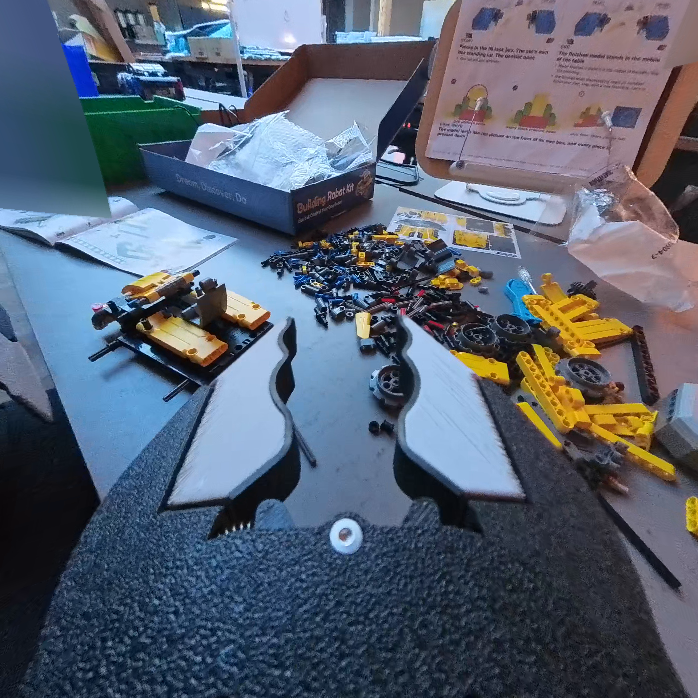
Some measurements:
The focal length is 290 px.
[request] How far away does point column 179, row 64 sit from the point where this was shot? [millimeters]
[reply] 3006
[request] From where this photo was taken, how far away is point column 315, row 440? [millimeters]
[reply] 197
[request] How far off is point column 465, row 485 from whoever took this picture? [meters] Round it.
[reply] 0.06
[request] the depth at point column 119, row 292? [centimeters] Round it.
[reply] 31
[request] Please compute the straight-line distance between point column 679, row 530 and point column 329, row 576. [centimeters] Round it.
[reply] 24
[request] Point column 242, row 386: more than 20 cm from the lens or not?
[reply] no
